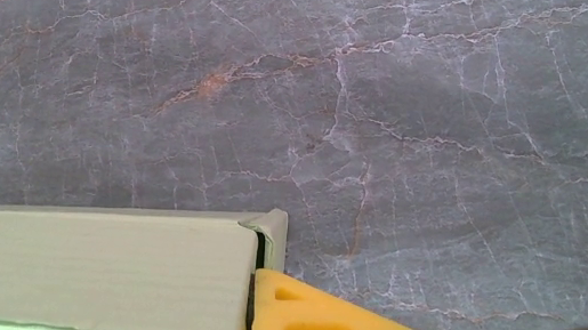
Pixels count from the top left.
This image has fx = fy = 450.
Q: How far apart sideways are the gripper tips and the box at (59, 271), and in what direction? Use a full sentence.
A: The sideways correction needed to align the end effector with the box at (59, 271) is 1.4 inches to the left.
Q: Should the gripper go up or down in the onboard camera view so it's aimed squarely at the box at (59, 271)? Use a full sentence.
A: To line up on the box at (59, 271), the camera view shows the gripper should go up.
